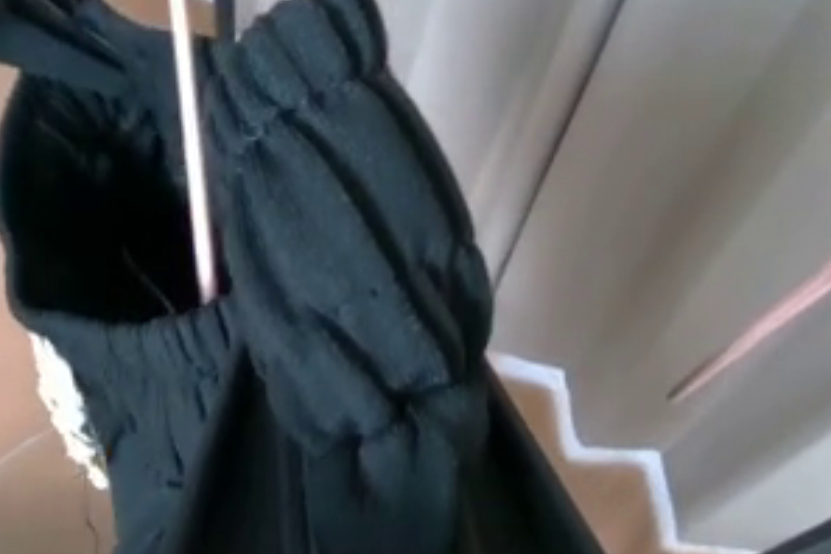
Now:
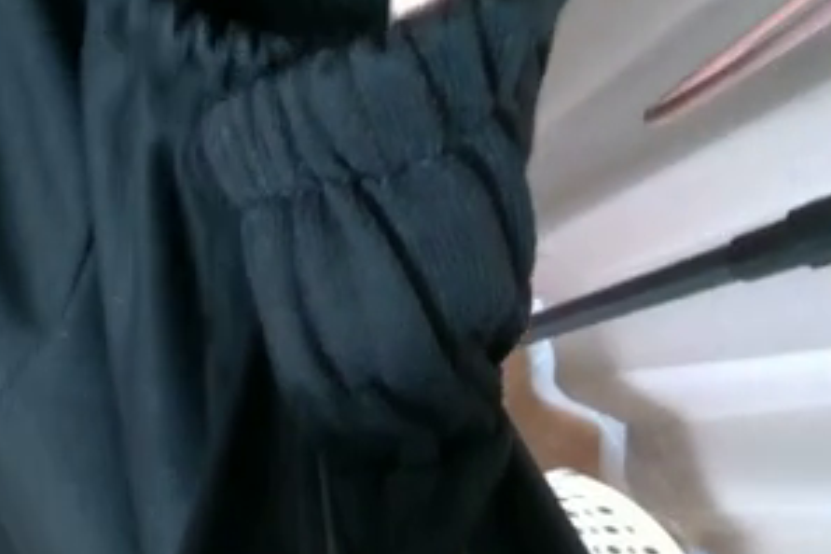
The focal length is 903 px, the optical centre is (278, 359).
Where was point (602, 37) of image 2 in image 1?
[760, 312]
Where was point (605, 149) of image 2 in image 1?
[785, 410]
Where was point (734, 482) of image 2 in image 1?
out of view
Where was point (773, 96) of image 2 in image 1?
out of view
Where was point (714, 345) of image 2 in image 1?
out of view
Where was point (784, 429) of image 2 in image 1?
out of view
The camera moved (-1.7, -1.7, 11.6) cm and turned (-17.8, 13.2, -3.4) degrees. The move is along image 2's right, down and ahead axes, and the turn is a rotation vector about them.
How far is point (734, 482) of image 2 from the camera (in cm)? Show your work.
Same point in image 1: out of view, so can't triangulate
Estimated depth ≈ 110.6 cm
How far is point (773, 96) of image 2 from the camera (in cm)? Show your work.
Same point in image 1: out of view, so can't triangulate
Estimated depth ≈ 71.5 cm
